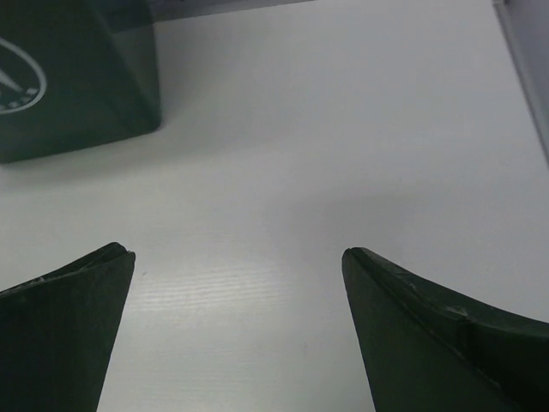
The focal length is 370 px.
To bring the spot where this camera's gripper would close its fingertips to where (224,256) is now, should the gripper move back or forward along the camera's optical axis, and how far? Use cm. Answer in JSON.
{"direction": "forward", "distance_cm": 29.3}

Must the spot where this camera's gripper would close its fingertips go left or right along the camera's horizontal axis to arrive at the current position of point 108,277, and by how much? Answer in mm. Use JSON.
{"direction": "left", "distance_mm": 40}

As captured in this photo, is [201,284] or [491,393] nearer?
[491,393]

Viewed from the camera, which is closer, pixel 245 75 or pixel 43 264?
pixel 43 264

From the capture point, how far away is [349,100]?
0.500 meters

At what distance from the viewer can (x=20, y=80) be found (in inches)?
13.23

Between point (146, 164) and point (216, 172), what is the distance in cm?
9.9

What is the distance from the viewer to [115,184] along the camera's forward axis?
479mm

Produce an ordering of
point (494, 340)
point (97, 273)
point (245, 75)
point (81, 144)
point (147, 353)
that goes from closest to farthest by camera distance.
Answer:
point (494, 340), point (97, 273), point (147, 353), point (81, 144), point (245, 75)

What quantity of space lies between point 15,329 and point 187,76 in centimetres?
50.8

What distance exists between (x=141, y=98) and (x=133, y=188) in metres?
0.120

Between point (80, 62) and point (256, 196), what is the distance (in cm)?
24.2

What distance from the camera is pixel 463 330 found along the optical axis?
0.072 m

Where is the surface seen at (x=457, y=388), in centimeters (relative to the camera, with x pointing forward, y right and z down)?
(7.4, 3.5, 3.5)

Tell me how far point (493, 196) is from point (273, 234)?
260 mm

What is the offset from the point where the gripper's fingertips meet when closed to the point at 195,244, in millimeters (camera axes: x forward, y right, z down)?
(300, -82, 29)

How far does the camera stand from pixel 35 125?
16.30 inches

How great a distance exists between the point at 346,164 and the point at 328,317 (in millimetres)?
186

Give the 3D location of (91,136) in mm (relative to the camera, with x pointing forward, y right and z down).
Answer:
(466, -241, -92)

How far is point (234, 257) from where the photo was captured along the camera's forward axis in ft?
1.446

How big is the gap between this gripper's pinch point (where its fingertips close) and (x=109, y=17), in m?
0.302

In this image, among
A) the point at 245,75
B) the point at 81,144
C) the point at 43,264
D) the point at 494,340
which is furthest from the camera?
the point at 245,75

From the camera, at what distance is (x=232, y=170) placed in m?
0.477

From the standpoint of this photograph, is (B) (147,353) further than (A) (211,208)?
No

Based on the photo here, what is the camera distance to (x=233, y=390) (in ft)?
1.295

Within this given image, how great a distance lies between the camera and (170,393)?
0.396 m

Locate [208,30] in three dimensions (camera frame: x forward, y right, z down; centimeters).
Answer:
(55.0, -10.1, -26.6)
